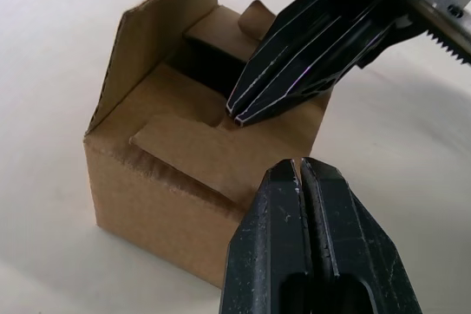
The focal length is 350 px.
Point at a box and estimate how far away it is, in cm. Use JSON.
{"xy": [175, 173], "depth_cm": 11.2}
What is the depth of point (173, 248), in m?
0.132
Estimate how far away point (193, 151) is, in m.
0.109
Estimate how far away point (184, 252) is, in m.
0.132
